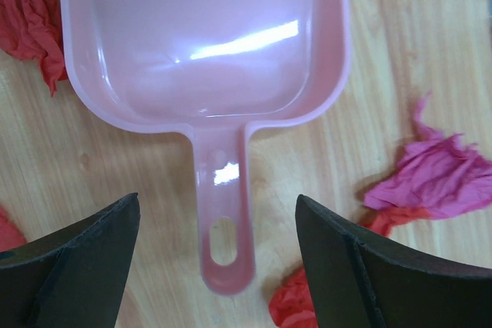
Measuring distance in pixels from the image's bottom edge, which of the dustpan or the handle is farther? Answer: the dustpan
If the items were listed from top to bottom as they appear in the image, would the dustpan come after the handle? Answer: no
